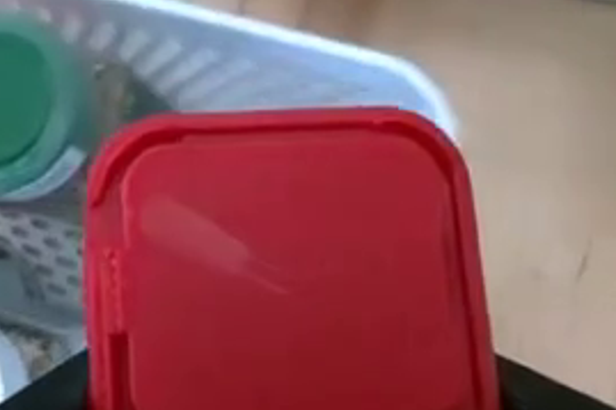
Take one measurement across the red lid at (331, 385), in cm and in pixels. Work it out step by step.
Physical size ≈ 4.6 cm
Edge pixels: (89, 394), (498, 380)
Apparent size = sqrt((498 - 89)^2 + (394 - 380)^2) = 409 px
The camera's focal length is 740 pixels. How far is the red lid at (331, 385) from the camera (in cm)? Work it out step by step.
Distance from the camera = focal length * physical size / apparent size = 740 * 4.6 / 409 = 8.3 cm
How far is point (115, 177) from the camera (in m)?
0.087
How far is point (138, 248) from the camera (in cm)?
8.4
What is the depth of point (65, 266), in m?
0.281
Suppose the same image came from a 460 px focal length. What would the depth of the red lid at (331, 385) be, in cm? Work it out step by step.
Distance from the camera = focal length * physical size / apparent size = 460 * 4.6 / 409 = 5.2 cm
